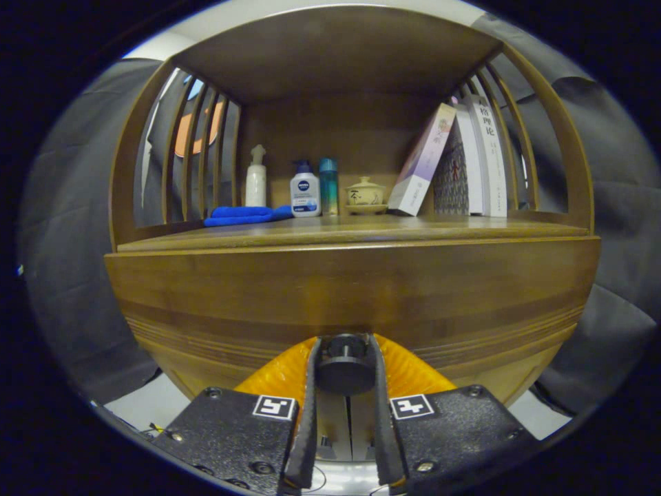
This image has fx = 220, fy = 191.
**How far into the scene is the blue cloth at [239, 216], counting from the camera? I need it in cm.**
36.1

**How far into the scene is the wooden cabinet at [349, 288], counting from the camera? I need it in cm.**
14.0

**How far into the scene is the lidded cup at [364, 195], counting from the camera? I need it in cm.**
38.7

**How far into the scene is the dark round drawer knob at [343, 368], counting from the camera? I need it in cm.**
9.8

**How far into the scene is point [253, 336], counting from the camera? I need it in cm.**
15.2

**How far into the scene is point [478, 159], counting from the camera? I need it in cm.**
27.0

